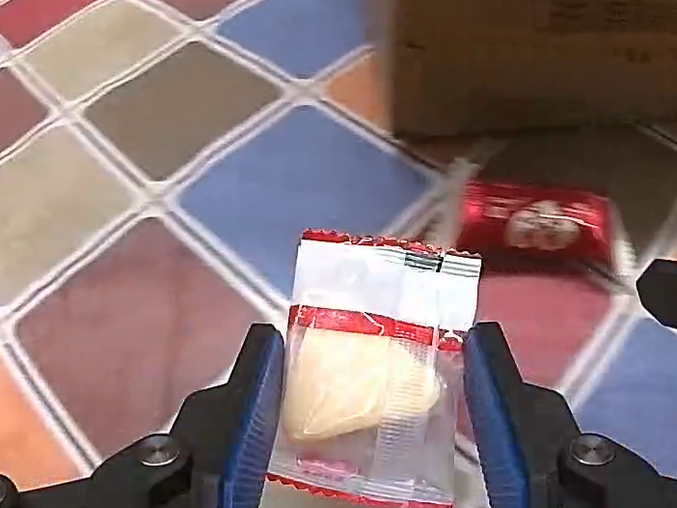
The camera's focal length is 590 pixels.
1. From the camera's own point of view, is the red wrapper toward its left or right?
right
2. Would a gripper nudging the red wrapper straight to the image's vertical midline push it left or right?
left
